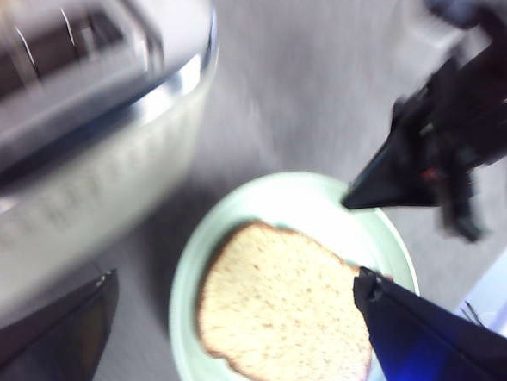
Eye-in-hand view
From the hand's current position, the toaster at (68, 151) is to the left.
As shown by the wrist cam, the gripper reaches the toaster at (68, 151) in aim by moving up.
Only counting the approach direction, the toaster at (68, 151) is forward of the fingertip plane by 8.3 centimeters.
